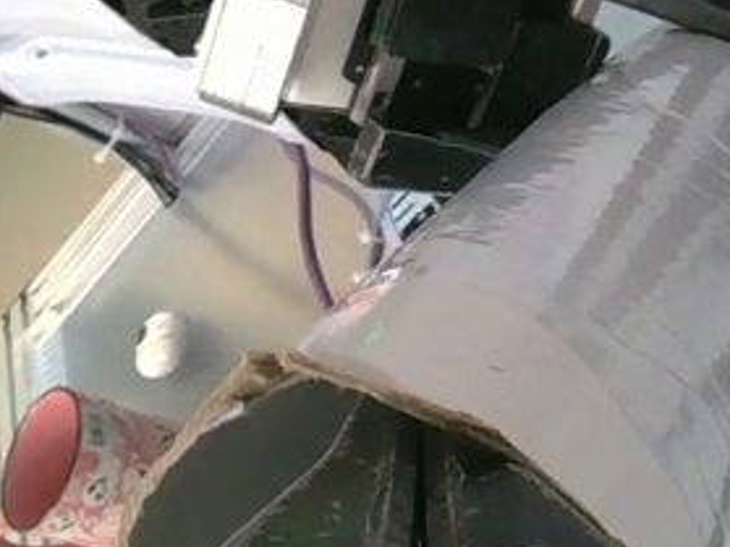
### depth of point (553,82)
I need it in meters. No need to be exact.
0.38

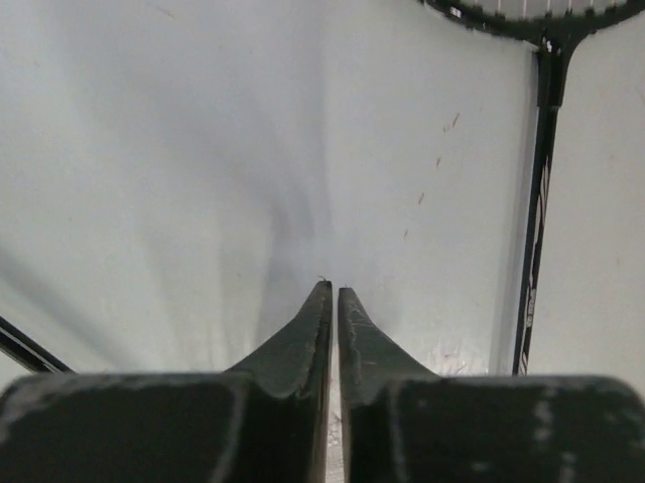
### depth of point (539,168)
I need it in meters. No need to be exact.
0.17

